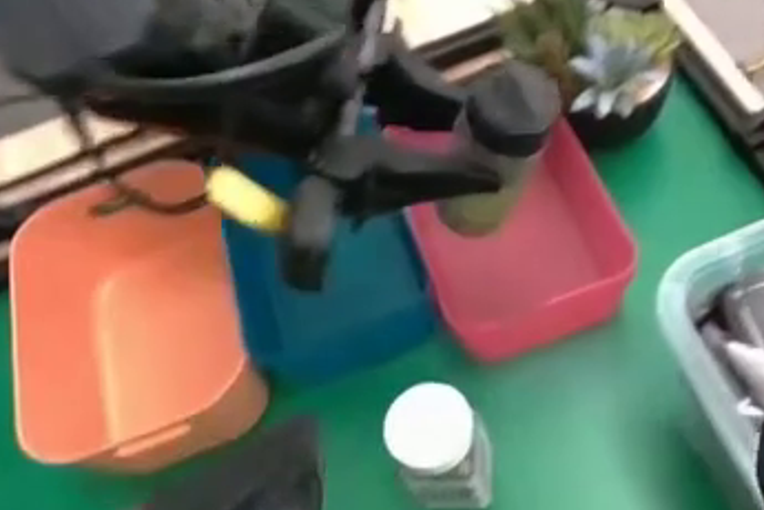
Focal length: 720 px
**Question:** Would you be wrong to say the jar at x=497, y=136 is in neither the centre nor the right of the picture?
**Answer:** yes

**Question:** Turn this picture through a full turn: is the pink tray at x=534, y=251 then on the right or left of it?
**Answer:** right

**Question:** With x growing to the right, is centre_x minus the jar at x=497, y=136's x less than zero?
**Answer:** yes

